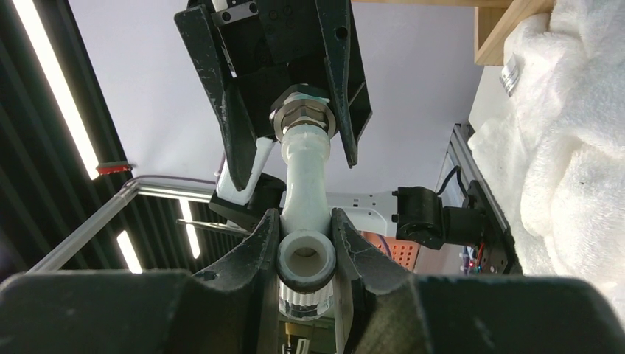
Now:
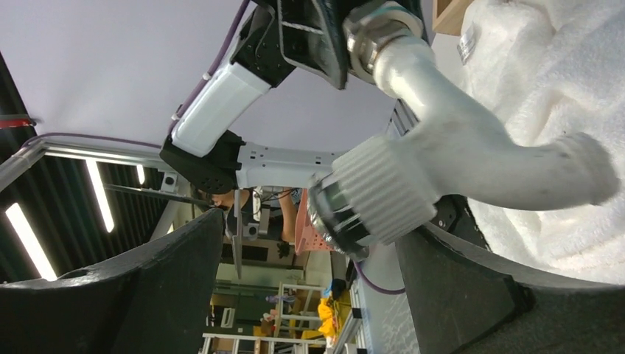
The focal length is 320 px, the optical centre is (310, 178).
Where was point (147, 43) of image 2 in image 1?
hidden
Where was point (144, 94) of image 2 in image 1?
[213, 140]
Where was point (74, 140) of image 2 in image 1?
[160, 181]
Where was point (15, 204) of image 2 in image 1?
[124, 232]
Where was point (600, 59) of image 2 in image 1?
[615, 102]
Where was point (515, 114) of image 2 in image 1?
[534, 160]
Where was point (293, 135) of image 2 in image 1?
[346, 171]
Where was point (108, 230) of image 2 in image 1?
[195, 256]
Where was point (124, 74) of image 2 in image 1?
[197, 124]
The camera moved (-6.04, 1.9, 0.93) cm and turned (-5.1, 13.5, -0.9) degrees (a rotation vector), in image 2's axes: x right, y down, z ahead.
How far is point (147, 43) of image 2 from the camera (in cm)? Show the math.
Match in image 1: hidden, so can't triangulate
Estimated depth ≈ 70.2 cm
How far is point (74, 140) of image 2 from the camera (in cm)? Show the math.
Match in image 1: (160, 181)
Lens distortion: small
Without the rotation = (160, 181) rotated by (5.1, -13.5, 0.9) degrees = (54, 147)
Shift in x = 54 - 74 = -20 px
Pixels from centre = 54 - 310 = -256 px
Depth = (focal length × move right - pixels from centre × move ahead) / shift = (320 × (-6.04) - (-256) × 0.93) / (-20) = (-1932.8 - (-238.08)) / (-20) = -1694.72 / (-20) = 84.7 cm
